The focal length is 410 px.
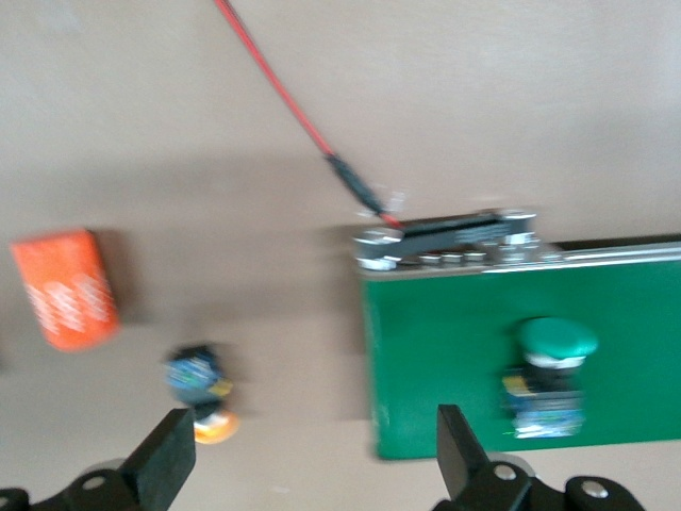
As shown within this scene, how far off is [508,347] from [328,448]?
212mm

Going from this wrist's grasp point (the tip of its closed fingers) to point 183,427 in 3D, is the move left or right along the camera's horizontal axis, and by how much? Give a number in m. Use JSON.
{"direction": "left", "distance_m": 0.044}

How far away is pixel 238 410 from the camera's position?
0.379 m

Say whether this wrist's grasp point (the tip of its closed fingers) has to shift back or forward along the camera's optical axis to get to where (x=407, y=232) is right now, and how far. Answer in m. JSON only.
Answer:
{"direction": "forward", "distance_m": 0.104}

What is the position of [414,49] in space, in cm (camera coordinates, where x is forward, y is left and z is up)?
(27.5, -4.7, 14.1)

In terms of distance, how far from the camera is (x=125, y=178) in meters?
0.304

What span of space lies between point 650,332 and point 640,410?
0.211 ft

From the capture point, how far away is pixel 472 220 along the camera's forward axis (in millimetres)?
289

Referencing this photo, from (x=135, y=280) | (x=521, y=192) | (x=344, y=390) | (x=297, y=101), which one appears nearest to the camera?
(x=297, y=101)

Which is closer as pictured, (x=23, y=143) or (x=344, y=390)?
(x=23, y=143)

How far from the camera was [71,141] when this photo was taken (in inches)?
11.55

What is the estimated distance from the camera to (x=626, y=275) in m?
0.261

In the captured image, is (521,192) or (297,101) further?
(521,192)

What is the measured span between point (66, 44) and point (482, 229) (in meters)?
0.302

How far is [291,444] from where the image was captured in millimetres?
394

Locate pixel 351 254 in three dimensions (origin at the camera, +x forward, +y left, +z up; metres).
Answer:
(0.328, -0.006, 0.004)

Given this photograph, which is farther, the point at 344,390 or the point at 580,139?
the point at 344,390

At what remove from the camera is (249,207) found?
313 mm

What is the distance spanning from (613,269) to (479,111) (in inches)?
5.43

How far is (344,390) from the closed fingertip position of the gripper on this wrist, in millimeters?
217

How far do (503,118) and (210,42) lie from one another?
209mm

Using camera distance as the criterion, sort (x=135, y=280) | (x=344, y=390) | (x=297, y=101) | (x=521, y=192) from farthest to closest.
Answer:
(x=344, y=390)
(x=135, y=280)
(x=521, y=192)
(x=297, y=101)

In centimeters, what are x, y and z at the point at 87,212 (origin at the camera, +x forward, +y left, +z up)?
(31.3, 19.6, 3.6)

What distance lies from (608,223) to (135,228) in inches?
14.50

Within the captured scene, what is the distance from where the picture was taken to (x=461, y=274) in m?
0.260

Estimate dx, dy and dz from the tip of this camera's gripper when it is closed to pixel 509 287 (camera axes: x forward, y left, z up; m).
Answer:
(0.099, -0.116, 0.044)

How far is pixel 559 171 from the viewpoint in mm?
306
